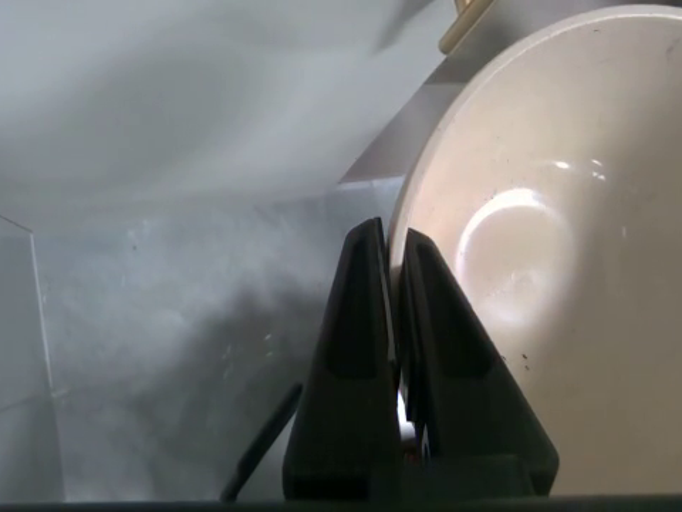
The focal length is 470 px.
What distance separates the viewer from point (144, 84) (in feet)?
1.112

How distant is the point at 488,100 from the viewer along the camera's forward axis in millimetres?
151

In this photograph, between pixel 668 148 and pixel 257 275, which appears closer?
pixel 668 148

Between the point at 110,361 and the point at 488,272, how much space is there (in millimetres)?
647

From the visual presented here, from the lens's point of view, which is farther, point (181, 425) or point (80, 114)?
point (181, 425)

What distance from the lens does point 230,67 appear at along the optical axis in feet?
1.116

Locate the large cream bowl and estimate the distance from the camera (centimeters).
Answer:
(613, 256), 19.7 centimeters

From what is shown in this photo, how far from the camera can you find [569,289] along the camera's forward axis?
0.201 m

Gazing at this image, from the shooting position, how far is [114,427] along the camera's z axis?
682 mm

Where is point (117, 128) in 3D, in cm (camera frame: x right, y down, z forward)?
(-18.9, -10.8, 39.5)

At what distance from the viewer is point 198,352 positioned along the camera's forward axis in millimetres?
720

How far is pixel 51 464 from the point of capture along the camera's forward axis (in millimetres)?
624

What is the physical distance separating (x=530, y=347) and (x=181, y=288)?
0.612 metres

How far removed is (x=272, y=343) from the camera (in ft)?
2.475

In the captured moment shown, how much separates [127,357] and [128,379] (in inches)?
1.26

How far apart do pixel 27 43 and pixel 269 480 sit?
0.467 m

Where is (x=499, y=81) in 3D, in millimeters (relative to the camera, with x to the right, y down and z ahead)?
(51, -56, 146)

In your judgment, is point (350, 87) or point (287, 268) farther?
point (287, 268)
